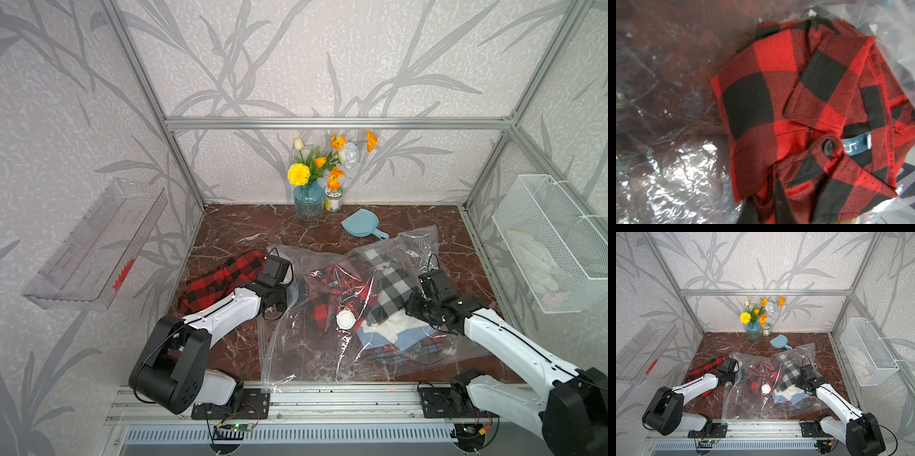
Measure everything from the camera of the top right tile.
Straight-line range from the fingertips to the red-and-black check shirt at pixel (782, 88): 3 in.
